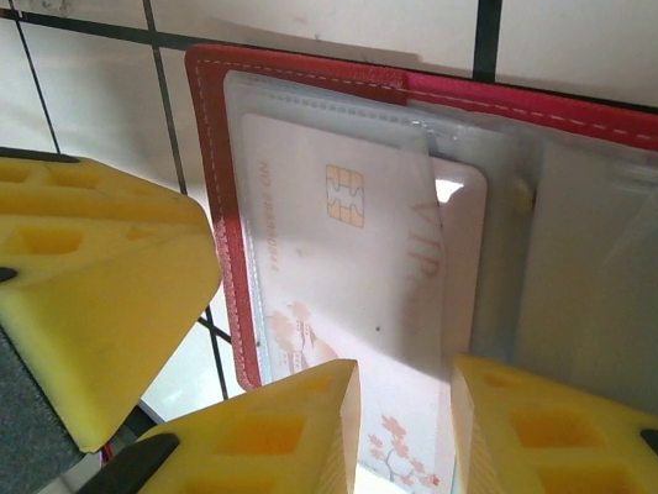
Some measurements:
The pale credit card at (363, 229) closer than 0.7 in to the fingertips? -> Nope
